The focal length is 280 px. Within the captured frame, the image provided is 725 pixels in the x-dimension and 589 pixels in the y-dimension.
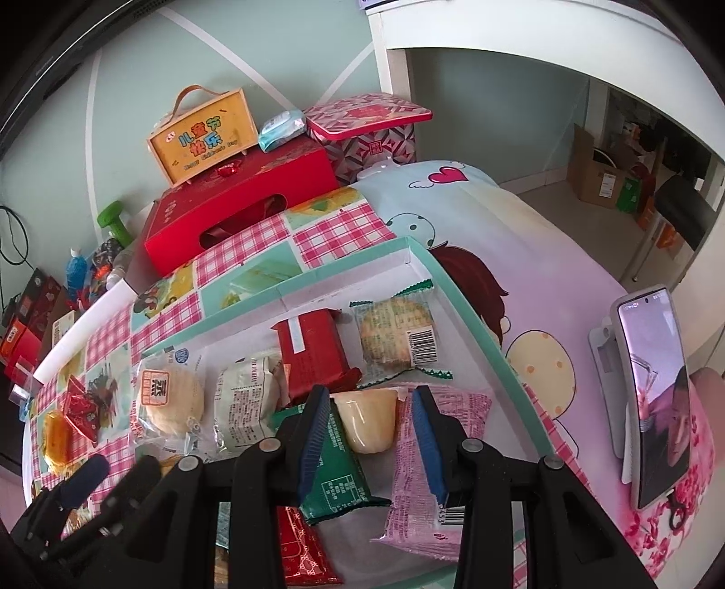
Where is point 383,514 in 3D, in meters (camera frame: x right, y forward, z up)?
(0.010, 0.140, -0.120)

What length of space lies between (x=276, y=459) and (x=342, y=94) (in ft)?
2.377

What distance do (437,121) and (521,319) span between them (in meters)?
0.742

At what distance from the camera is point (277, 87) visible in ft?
1.430

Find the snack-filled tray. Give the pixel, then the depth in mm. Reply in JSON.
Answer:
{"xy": [471, 312], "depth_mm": 181}

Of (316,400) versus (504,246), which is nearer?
(316,400)

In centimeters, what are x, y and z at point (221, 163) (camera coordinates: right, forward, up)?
(-29.8, 44.7, 31.8)

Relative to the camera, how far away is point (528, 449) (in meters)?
0.138

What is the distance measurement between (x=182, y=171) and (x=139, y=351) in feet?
1.222

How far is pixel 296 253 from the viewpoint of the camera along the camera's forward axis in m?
0.282

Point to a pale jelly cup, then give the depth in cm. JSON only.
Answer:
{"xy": [366, 418], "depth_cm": 15.1}

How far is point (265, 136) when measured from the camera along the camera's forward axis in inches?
15.92

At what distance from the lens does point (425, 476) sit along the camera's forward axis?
4.75 inches

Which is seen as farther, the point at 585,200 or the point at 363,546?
the point at 585,200

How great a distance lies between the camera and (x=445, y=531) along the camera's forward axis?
0.333 feet

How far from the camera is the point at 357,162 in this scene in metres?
0.474

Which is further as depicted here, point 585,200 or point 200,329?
point 585,200

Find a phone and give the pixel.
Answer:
(653, 389)

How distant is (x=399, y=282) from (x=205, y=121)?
48.5 centimetres

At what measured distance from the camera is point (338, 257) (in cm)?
27.9
